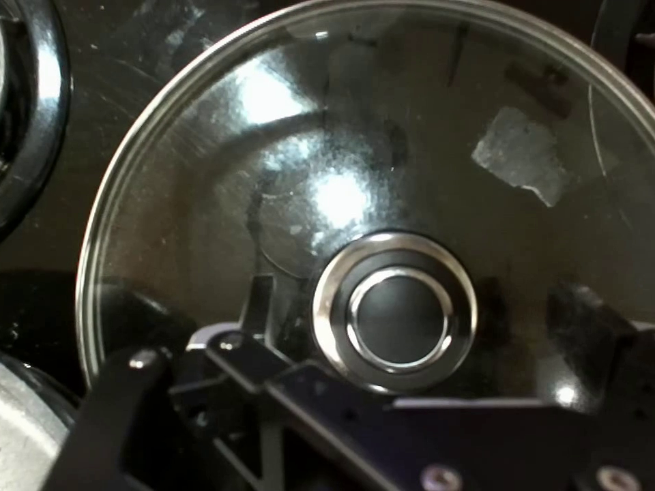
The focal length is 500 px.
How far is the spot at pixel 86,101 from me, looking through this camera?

227 mm or so.

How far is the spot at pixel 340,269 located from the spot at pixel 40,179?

approx 143 mm

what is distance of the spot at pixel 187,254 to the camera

It's roughly 220 mm from the lens.

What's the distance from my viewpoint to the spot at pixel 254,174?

Roughly 220 mm from the viewpoint.

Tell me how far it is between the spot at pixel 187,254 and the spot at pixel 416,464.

Approximately 168 mm.

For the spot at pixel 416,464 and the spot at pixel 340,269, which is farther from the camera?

The spot at pixel 340,269 lies farther out.

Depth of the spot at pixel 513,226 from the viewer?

Depth: 215 mm.

